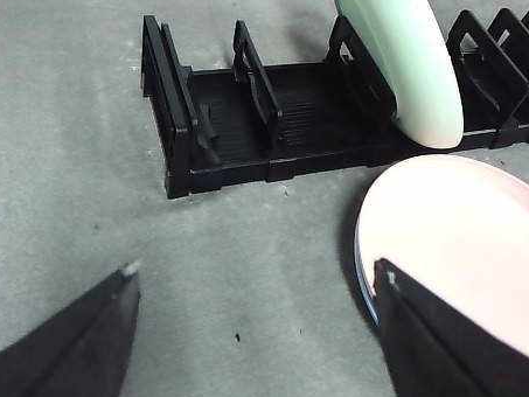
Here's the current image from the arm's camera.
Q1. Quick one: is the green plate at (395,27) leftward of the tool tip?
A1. no

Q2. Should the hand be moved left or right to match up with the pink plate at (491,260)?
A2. right

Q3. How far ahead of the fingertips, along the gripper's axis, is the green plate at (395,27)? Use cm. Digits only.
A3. 24.2

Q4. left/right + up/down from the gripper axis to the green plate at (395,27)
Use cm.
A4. right by 8.6, then up by 2.6

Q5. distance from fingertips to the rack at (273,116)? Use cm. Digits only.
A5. 26.8

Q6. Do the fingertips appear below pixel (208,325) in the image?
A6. no

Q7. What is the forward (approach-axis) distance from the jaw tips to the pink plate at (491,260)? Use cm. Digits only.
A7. 25.1

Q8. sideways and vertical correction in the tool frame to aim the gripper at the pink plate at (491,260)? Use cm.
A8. right by 17.8, then down by 15.4

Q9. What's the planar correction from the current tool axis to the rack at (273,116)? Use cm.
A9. right by 1.0, then down by 4.1

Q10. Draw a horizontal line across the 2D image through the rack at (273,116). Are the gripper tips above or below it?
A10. below

